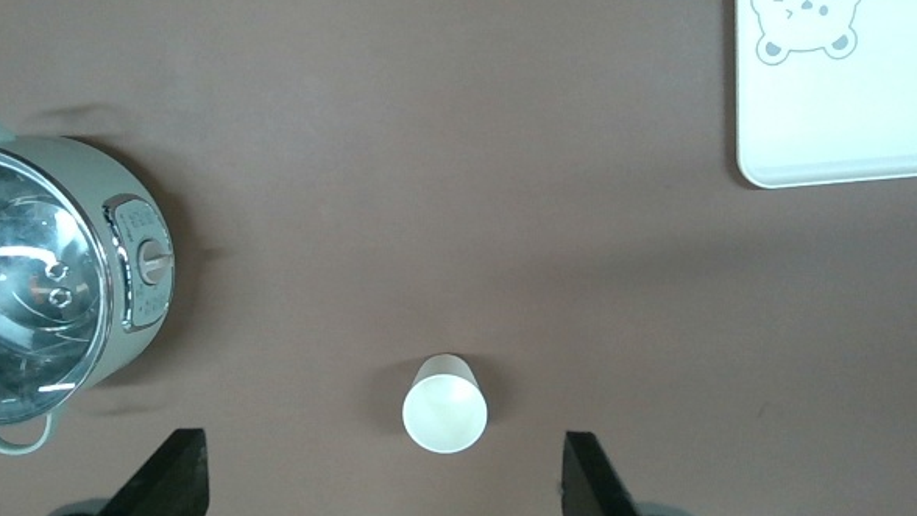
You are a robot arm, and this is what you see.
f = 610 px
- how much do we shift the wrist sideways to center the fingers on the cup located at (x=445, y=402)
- 0.030 metres right
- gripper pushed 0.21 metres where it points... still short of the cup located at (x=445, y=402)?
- Yes
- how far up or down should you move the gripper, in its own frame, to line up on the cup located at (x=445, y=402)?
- 0.123 metres down
